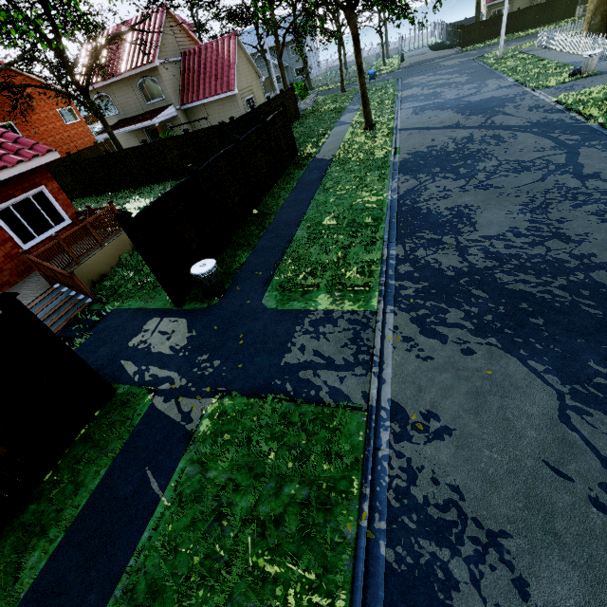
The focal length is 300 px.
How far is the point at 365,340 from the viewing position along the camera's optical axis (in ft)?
19.1

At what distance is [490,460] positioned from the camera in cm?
382

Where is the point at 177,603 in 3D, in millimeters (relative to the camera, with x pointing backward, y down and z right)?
(-3426, 3388, -1418)

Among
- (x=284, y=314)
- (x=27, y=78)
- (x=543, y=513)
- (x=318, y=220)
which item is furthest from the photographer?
(x=27, y=78)

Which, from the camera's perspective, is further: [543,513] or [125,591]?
[125,591]

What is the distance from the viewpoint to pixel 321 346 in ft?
19.3

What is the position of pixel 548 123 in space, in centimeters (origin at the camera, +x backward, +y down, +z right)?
(-1196, -708, 966)

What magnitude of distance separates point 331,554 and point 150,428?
11.7ft

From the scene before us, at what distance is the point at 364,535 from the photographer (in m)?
3.53

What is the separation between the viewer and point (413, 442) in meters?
4.21

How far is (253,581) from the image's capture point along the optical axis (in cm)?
344

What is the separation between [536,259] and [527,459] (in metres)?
4.39

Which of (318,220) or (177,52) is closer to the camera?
(318,220)

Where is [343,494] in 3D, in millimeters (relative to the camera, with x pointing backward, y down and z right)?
(-3932, 2476, 522)

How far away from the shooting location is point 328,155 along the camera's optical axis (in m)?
15.7

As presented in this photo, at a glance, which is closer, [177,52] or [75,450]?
[75,450]

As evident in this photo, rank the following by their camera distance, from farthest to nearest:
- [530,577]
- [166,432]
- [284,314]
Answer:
[284,314] > [166,432] > [530,577]

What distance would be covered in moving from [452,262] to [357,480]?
17.0ft

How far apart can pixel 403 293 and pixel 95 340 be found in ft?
24.8

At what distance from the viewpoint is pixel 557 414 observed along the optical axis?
13.2 ft

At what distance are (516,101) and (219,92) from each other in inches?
795

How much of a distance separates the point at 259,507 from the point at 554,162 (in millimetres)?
12181

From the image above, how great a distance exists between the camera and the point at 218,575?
354cm
